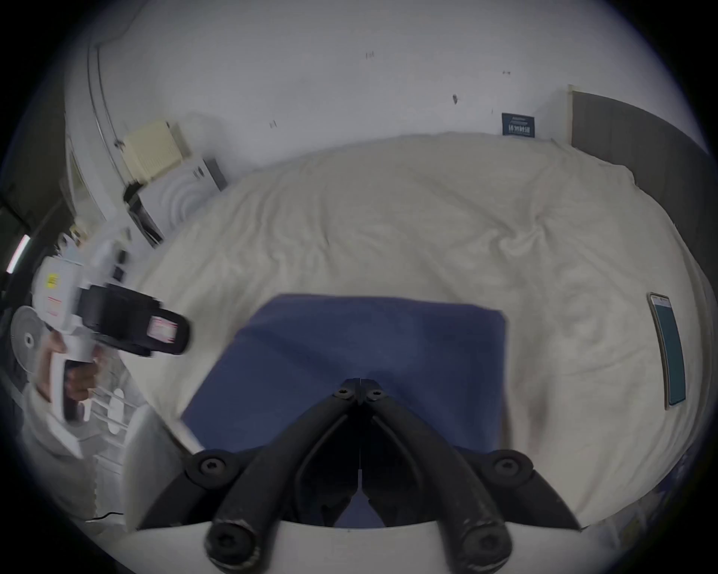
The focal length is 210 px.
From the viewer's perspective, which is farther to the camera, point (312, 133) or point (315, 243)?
point (312, 133)

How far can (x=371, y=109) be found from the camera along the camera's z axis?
2.596 feet

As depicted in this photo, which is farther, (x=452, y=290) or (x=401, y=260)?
(x=401, y=260)

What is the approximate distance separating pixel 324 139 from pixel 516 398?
1265 mm

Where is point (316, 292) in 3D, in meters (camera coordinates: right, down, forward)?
(-0.049, 0.006, 0.247)

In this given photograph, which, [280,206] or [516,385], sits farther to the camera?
[280,206]

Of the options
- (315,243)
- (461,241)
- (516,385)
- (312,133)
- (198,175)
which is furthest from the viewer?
(198,175)

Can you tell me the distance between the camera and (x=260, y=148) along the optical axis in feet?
3.52

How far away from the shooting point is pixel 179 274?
1.347ft

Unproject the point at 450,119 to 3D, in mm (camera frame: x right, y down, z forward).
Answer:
(423, -778, 723)

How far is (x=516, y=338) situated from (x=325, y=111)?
1.22m

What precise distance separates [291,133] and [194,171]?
0.73 meters

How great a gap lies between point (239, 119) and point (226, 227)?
41.81 inches

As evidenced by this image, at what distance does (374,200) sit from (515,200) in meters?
0.25

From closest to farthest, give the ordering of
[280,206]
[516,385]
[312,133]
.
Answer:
[516,385], [280,206], [312,133]

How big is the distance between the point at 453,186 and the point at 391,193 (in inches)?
4.55

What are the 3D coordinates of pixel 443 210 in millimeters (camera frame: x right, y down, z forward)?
(128, -116, 293)

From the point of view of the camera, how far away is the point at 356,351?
0.17 metres

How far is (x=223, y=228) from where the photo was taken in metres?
0.50

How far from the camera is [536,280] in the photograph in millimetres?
178

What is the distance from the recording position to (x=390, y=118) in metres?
0.81

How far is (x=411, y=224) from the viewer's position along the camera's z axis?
28.8cm

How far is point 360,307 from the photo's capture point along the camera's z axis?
7.71 inches
